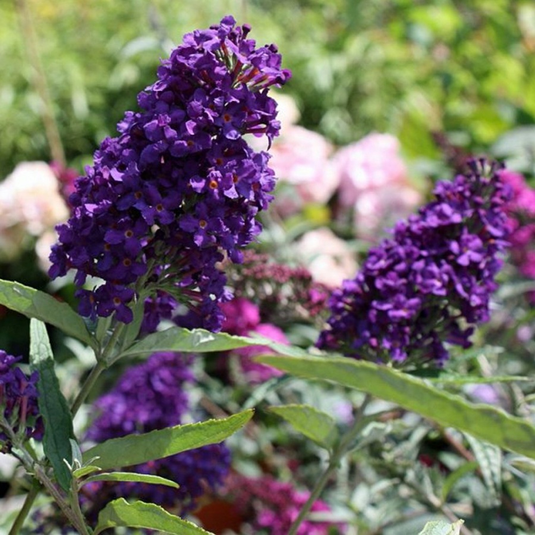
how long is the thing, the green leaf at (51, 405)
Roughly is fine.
6 cm

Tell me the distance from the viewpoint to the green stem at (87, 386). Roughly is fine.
49 cm

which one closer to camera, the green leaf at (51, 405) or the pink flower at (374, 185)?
the green leaf

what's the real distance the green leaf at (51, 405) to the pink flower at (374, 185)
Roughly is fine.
62 cm

